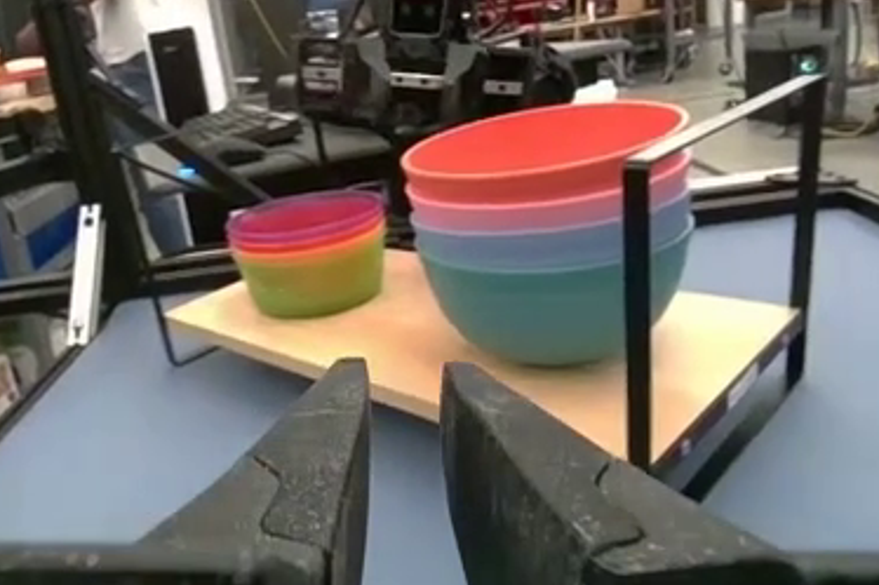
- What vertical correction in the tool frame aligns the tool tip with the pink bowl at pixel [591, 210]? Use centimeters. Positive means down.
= 4.1
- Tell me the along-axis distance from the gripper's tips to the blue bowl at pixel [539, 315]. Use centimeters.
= 24.2
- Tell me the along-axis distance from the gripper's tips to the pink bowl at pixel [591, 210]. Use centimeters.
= 23.2
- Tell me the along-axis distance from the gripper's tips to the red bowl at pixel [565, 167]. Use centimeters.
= 23.4
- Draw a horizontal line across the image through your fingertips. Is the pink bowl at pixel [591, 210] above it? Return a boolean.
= true
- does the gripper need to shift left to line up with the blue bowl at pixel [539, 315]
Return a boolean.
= false
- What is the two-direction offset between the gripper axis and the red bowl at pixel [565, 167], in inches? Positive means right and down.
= 3.6, 0.9
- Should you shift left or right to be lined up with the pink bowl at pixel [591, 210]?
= right
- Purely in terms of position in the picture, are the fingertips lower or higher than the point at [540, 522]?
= higher
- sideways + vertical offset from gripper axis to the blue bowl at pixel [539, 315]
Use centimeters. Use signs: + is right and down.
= 8.8, 9.8
